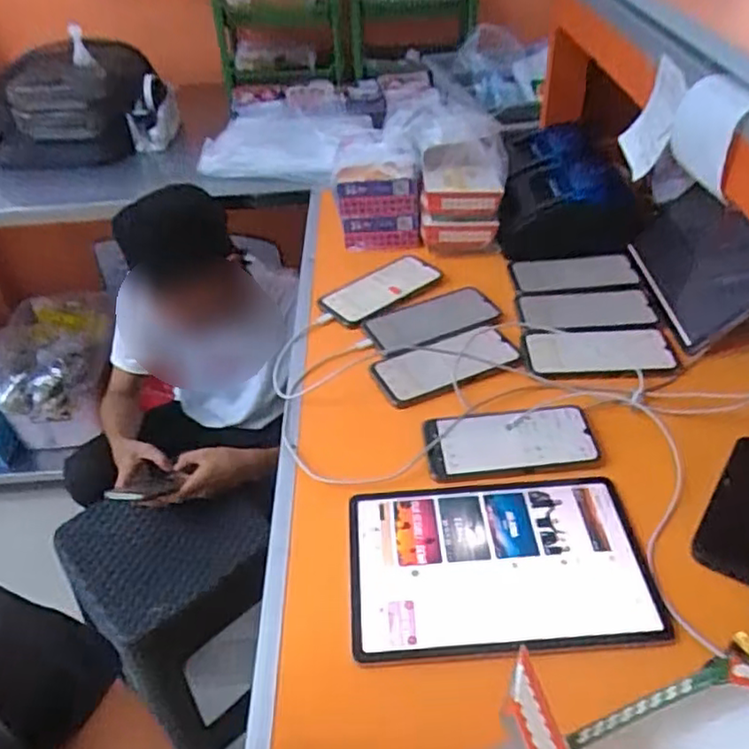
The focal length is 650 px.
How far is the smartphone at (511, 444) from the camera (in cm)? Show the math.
Edges: (427, 452), (594, 435)
True span parallel to the image plane ≈ 17.1 cm
Apparent span = √((594 − 427)² + (452 − 435)²) = 168 px
Depth = focal length × true span ÷ apparent span = 650 × 17.1 ÷ 168 = 66.2 cm
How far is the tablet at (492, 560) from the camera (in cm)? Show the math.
Edges: (351, 582), (646, 562)
True span parallel to the image plane ≈ 25.7 cm
Apparent span = √((646 − 351)² + (582 − 562)²) = 296 px
Depth = focal length × true span ÷ apparent span = 650 × 25.7 ÷ 296 = 56.4 cm
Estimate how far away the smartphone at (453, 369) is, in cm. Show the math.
Edges: (381, 389), (512, 345)
True span parallel to the image plane ≈ 16.3 cm
Apparent span = √((512 − 381)² + (389 − 345)²) = 138 px
Depth = focal length × true span ÷ apparent span = 650 × 16.3 ÷ 138 = 76.8 cm
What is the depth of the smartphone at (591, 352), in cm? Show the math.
Edges: (526, 356), (671, 350)
True span parallel to the image plane ≈ 16.9 cm
Apparent span = √((671 − 526)² + (356 − 350)²) = 145 px
Depth = focal length × true span ÷ apparent span = 650 × 16.9 ÷ 145 = 75.8 cm
